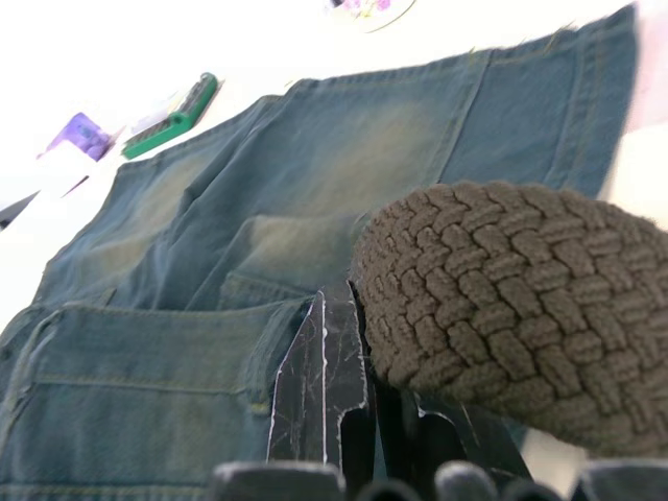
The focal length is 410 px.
the brown braid near <513, 296> observed depth: 5.6 centimetres
estimated 3D distance, the spot at <543, 42> to the brown braid near <513, 296>: 24.7 centimetres
the spot at <537, 108> distance from viewpoint: 21.6 centimetres
